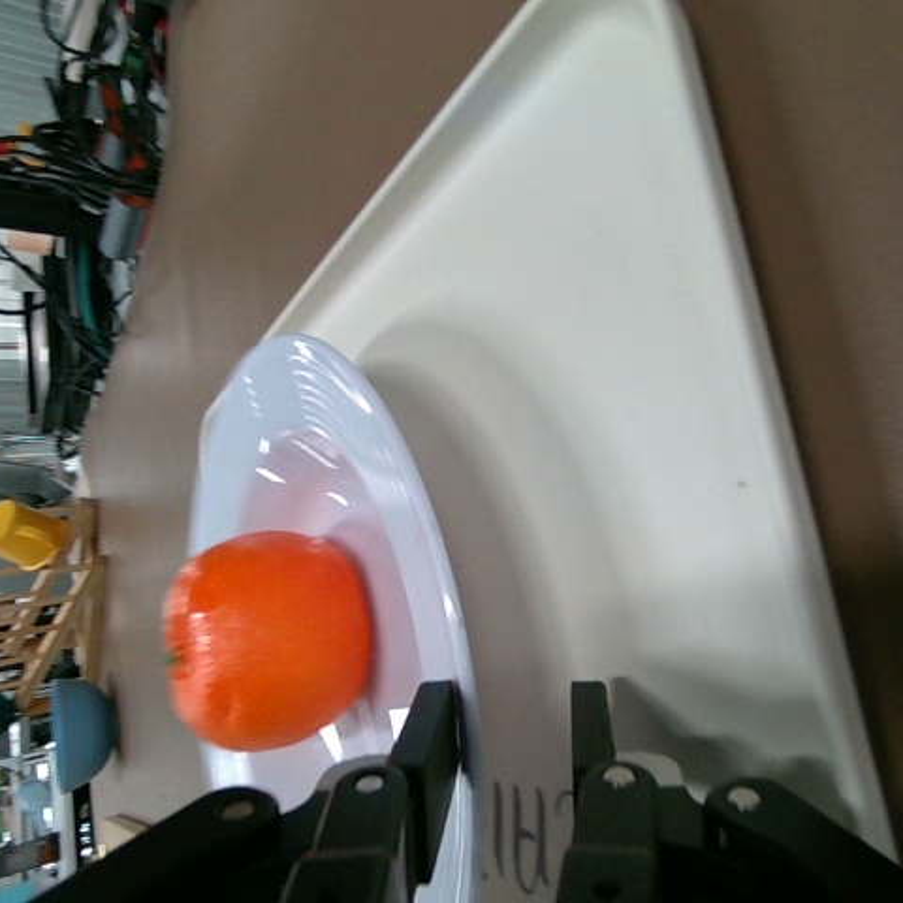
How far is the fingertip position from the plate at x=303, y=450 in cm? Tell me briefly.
Estimated at 13.3 centimeters.
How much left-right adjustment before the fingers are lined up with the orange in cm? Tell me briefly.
7.9 centimeters left or so.
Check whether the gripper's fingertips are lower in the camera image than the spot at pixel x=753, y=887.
No.
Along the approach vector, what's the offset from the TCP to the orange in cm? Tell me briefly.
6.1 centimeters ahead.
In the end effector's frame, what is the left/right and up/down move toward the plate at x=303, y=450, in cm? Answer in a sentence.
Shift 7.8 centimeters left and 5.1 centimeters up.
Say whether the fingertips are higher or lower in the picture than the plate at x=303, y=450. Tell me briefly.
In the picture, the fingertips appear lower than the plate at x=303, y=450.
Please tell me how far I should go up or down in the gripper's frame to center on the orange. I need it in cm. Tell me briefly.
Roughly 0.4 centimeters up.
